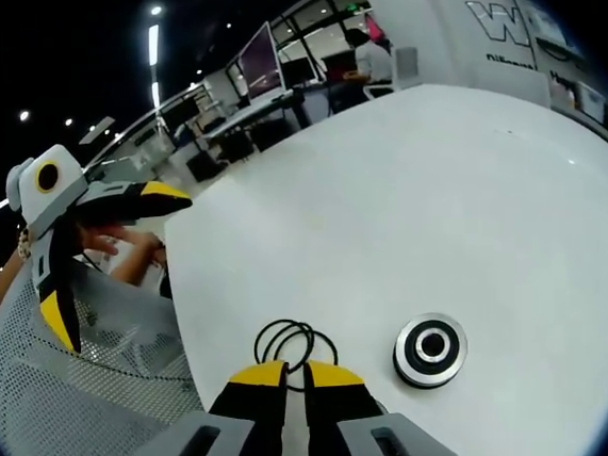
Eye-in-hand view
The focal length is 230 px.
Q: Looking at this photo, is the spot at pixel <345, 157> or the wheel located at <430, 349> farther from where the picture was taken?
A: The spot at pixel <345, 157>.
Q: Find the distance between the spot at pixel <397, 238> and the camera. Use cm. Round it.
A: That's 18 cm.
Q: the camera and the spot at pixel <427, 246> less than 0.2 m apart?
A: yep
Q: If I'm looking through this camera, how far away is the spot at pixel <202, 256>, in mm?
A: About 272 mm.
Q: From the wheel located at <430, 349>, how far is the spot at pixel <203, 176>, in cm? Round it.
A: My estimate is 391 cm.
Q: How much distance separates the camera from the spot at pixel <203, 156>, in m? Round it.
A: It's about 3.35 m away.
